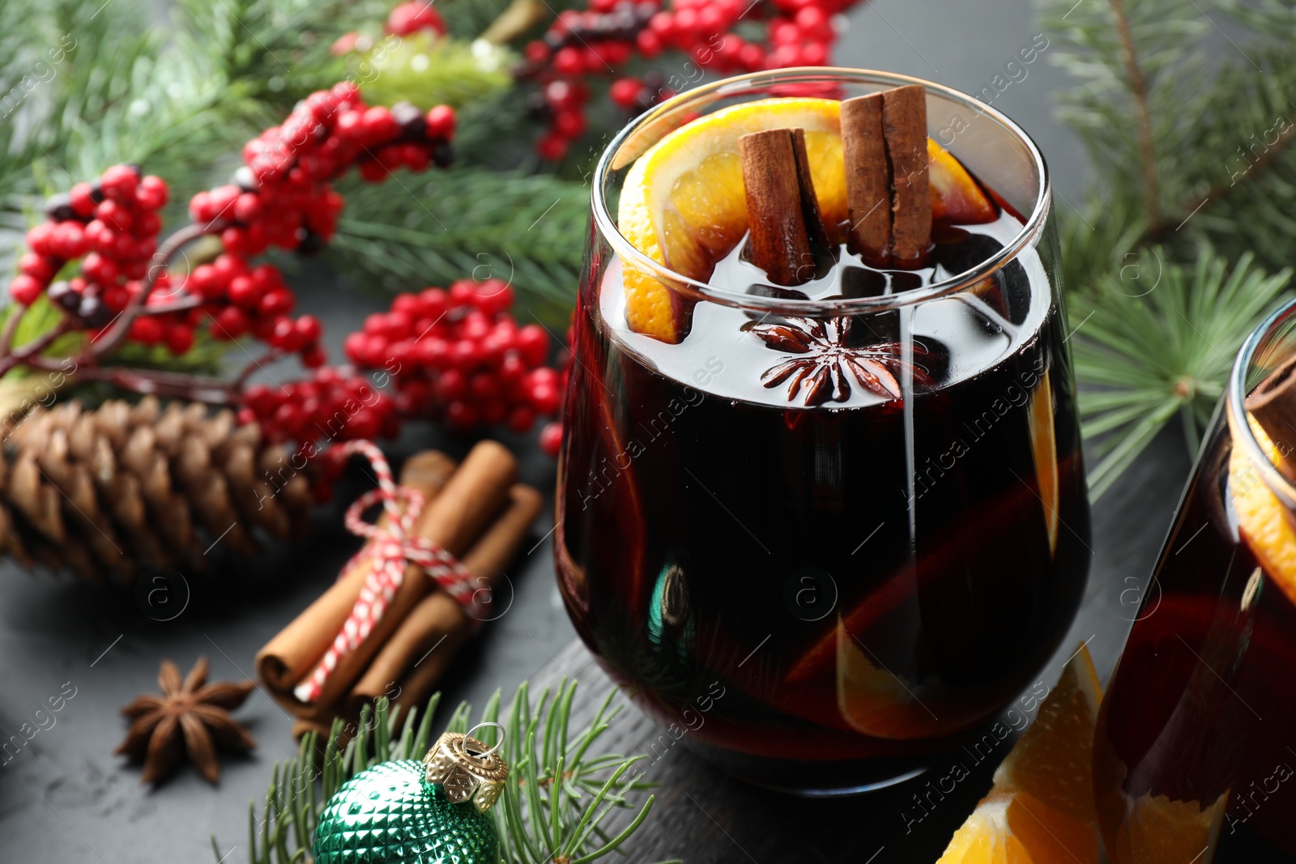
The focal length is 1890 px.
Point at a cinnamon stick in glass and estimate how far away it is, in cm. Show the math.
Pixel: (909, 174)
Opposite edges: (904, 87), (913, 267)
Size in pixels = √((913 - 904)² + (267 - 87)²) = 180 px
True size ≈ 2.8 cm
Distance from the camera = focal length × true size / size in pixels = 1890 × 2.8 / 180 = 29.4 cm
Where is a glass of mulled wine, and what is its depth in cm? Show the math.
Pixel: (820, 436)
Opposite edges: (816, 69), (826, 789)
Size in pixels = √((826 - 816)² + (789 - 69)²) = 720 px
True size ≈ 10.9 cm
Distance from the camera = focal length × true size / size in pixels = 1890 × 10.9 / 720 = 28.6 cm
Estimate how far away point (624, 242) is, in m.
0.28
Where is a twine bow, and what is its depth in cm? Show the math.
Pixel: (386, 563)
Opposite edges: (314, 700), (410, 487)
Size in pixels = √((410 - 314)² + (700 - 487)²) = 234 px
True size ≈ 4.7 cm
Distance from the camera = focal length × true size / size in pixels = 1890 × 4.7 / 234 = 38.0 cm
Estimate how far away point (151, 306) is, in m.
0.39
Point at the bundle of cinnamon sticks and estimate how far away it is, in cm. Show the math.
Pixel: (418, 605)
Opposite edges: (293, 732), (516, 462)
Size in pixels = √((516 - 293)² + (732 - 462)²) = 350 px
True size ≈ 6.9 cm
Distance from the camera = focal length × true size / size in pixels = 1890 × 6.9 / 350 = 37.3 cm
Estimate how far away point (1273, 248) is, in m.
0.41
